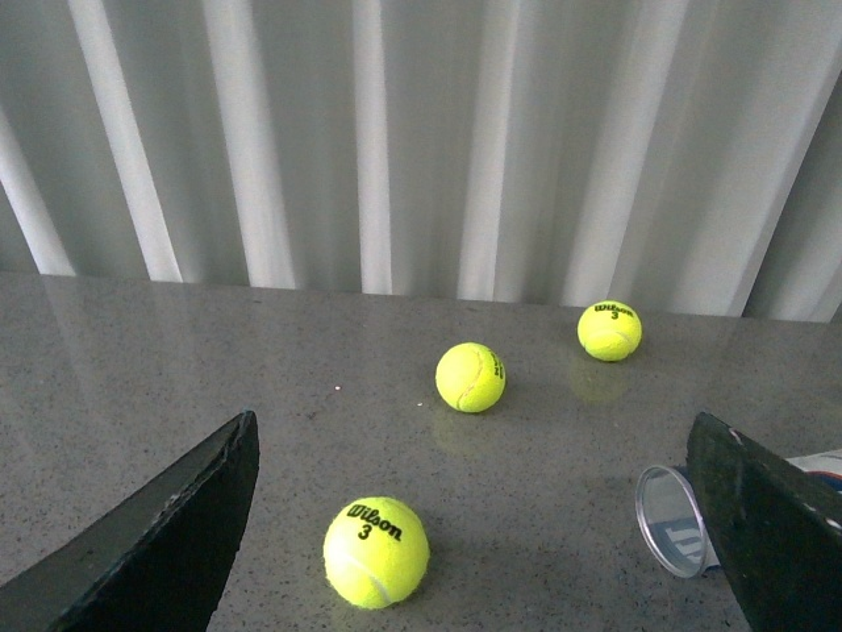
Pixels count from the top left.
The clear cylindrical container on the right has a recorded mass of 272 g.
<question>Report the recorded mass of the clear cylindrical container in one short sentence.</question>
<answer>The clear cylindrical container has a recorded mass of 272 g.</answer>
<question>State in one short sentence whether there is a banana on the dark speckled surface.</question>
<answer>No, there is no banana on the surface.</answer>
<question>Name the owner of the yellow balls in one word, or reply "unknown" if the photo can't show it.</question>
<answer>Unknown</answer>
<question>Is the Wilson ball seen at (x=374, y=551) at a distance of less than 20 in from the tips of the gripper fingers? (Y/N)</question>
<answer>Y</answer>
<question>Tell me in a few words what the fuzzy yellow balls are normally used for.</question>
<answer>Playing tennis.</answer>
